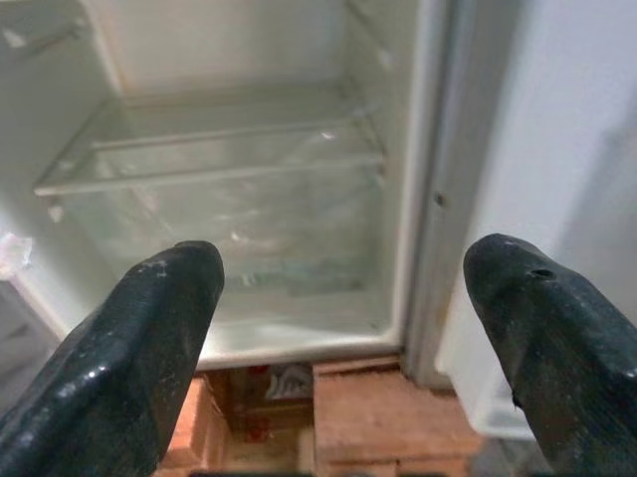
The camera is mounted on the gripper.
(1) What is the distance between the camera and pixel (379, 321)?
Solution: 55.0cm
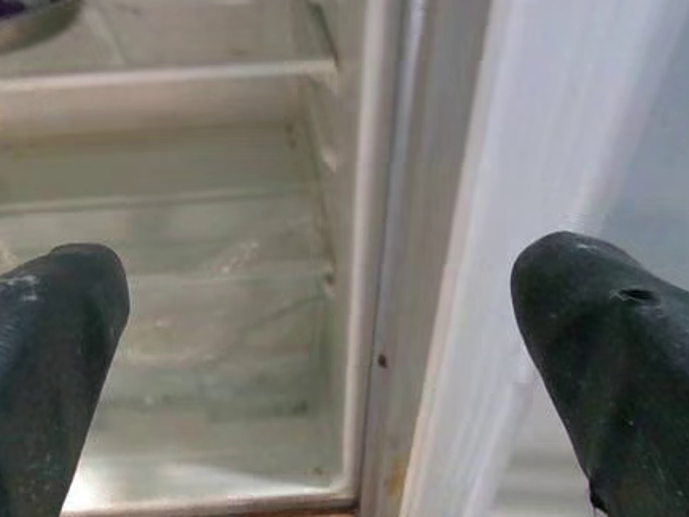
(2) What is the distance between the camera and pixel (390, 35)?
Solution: 31.9cm
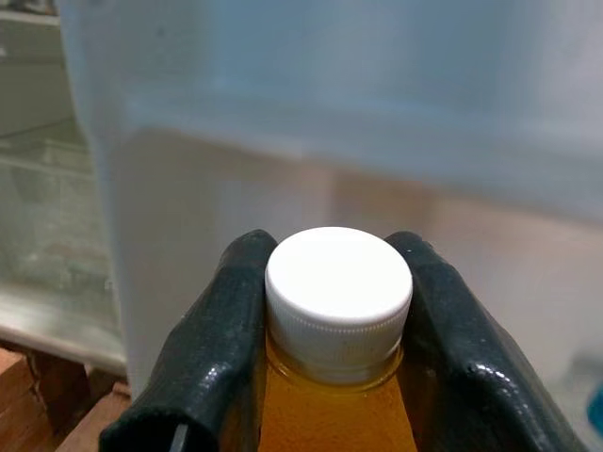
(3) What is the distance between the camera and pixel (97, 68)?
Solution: 18.7cm
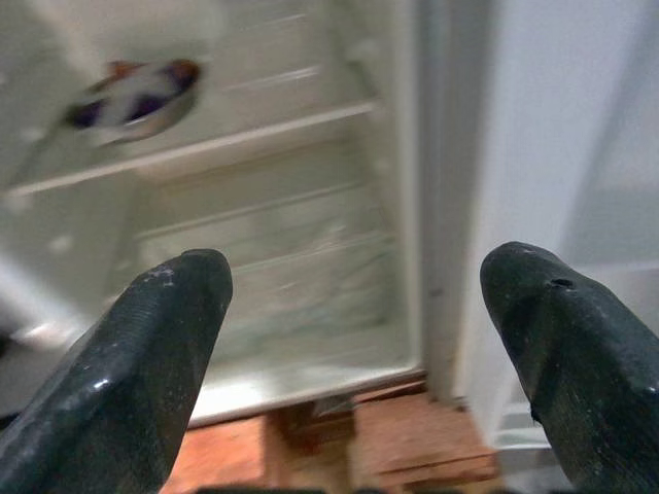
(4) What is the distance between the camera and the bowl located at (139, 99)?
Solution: 44.3cm
